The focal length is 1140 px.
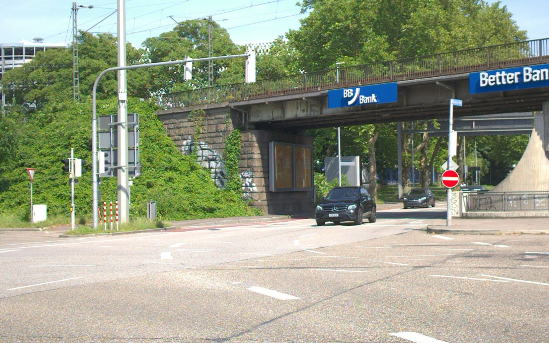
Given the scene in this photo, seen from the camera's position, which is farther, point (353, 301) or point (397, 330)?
point (353, 301)

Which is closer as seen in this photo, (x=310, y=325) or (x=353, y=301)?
(x=310, y=325)

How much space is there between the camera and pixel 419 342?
920cm

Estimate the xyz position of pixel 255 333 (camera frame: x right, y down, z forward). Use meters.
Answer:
(-0.16, 1.39, 9.81)

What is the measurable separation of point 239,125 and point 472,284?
165 ft

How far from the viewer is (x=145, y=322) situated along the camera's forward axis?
10829mm

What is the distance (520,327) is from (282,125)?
58.5 m

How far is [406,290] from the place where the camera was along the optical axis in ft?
42.7

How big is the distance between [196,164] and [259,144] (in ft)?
14.4

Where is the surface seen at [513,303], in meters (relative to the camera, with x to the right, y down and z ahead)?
(2.45, 1.35, 11.64)

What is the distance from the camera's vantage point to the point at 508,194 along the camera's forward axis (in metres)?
43.8

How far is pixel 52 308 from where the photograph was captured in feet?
39.9

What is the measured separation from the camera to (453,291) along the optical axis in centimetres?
1290

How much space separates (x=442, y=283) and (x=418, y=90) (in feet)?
133

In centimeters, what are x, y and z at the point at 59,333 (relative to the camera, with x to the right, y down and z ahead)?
(-194, 145, 1028)

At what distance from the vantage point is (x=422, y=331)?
386 inches

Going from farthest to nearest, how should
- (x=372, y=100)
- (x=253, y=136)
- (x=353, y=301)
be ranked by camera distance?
(x=253, y=136) → (x=372, y=100) → (x=353, y=301)

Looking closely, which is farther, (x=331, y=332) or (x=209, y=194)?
(x=209, y=194)

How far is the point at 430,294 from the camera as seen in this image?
12.7 metres

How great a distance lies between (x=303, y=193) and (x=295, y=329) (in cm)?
5853

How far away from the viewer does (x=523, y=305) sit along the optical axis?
11.5 m

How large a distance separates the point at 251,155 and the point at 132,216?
58.2ft

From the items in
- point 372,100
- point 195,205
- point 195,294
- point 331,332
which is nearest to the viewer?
point 331,332
